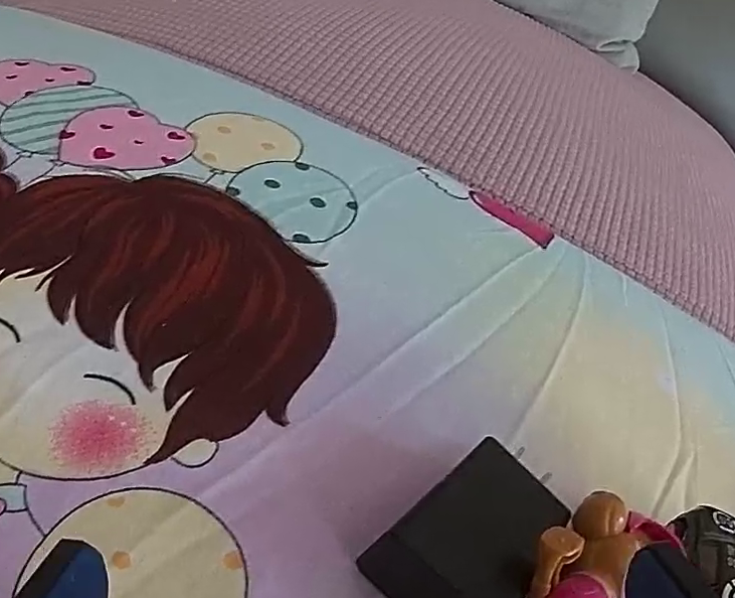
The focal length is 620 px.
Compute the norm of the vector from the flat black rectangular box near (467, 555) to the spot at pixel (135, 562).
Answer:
90 mm
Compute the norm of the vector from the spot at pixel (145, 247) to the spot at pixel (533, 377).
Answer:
158 mm
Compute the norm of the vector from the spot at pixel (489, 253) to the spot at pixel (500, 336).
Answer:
55 mm
